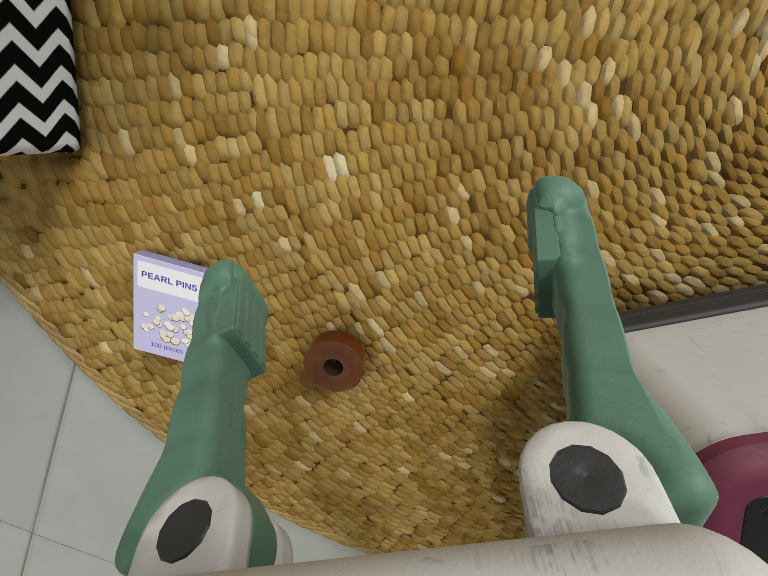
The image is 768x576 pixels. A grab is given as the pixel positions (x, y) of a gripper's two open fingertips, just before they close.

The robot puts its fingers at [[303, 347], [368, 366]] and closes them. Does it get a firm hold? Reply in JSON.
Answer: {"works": true}

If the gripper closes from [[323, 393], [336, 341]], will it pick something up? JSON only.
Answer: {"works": false, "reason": "finger_hits_object"}

